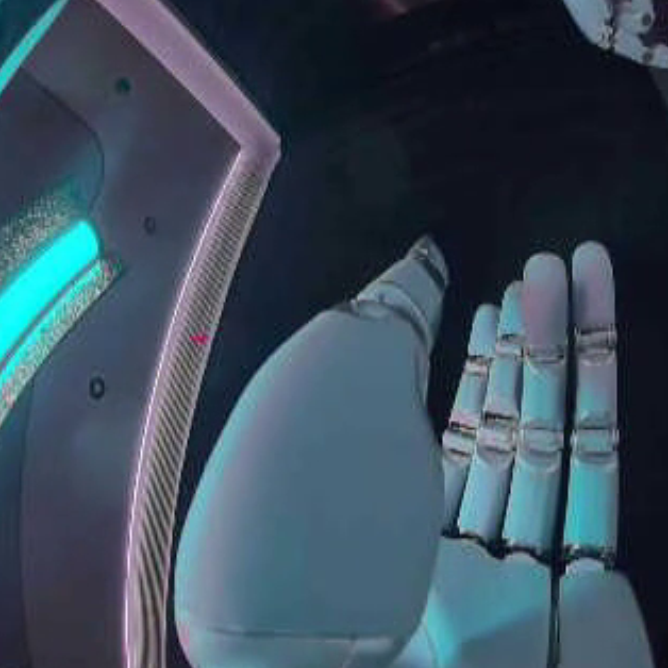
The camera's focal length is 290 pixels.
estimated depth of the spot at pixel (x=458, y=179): 76 centimeters
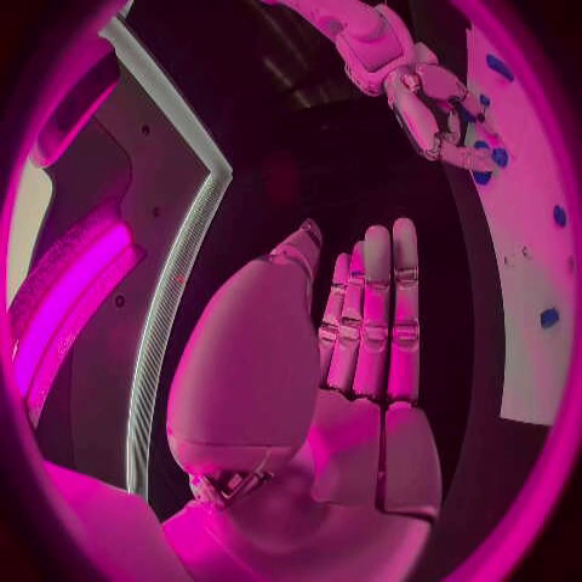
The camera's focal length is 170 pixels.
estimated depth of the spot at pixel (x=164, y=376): 113 centimeters
